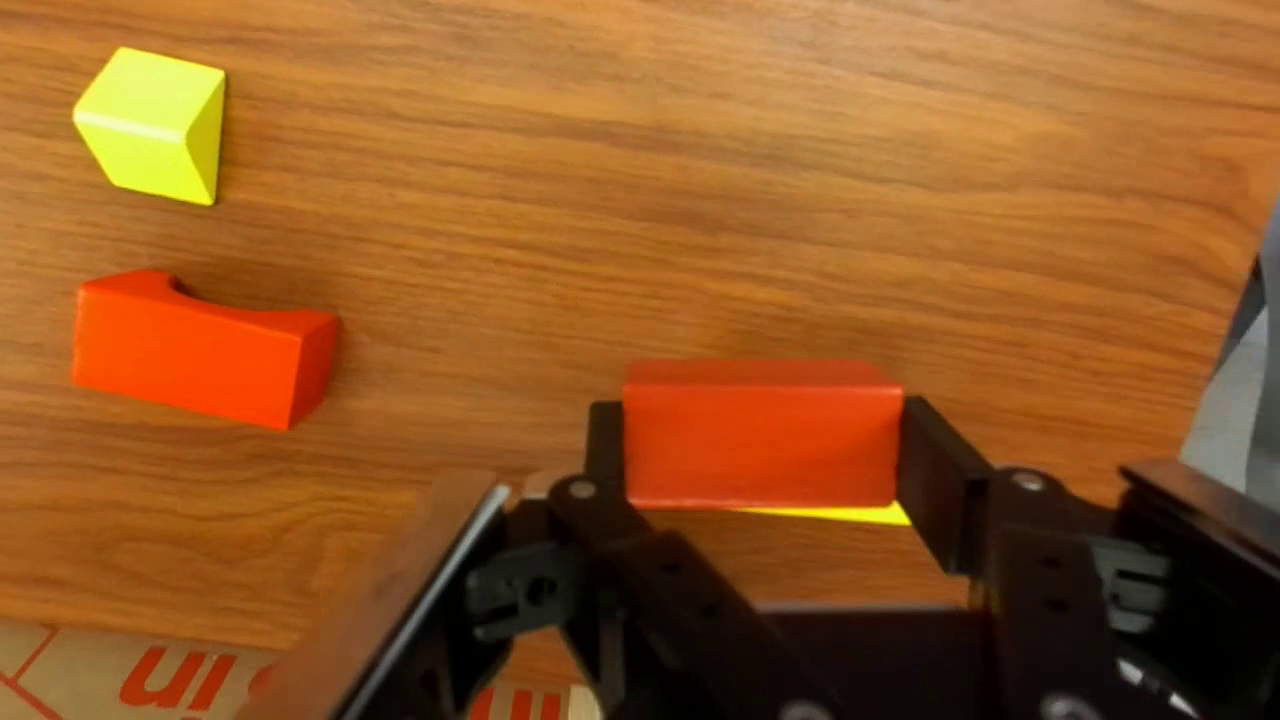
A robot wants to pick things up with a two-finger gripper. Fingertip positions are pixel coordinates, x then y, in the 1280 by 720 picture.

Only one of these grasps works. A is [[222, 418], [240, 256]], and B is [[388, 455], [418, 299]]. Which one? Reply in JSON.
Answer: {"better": "A", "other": "misses"}

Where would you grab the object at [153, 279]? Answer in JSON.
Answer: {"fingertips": [[86, 275], [374, 378]]}

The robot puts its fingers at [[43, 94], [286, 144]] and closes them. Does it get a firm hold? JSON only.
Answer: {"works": true}

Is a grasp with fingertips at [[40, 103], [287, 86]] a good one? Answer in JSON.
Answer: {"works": true}

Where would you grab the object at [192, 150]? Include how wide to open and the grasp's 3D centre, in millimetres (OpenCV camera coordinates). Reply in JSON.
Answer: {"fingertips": [[71, 107], [257, 149]], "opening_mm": 52, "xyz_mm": [-137, -67, 211]}

